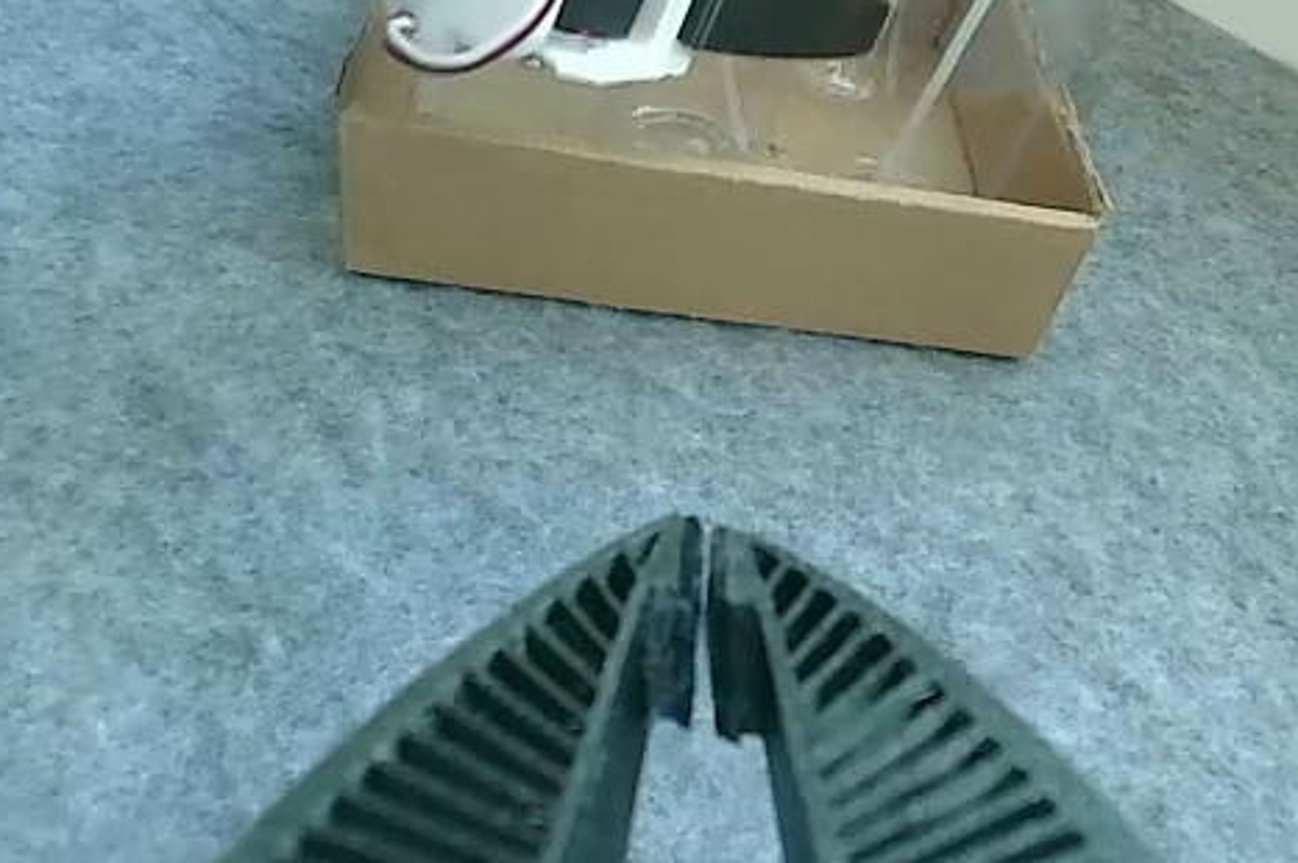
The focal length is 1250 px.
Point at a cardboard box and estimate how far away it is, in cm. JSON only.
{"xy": [508, 179], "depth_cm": 23.9}
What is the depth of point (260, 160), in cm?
27.7
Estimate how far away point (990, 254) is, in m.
0.260
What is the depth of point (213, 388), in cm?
22.9
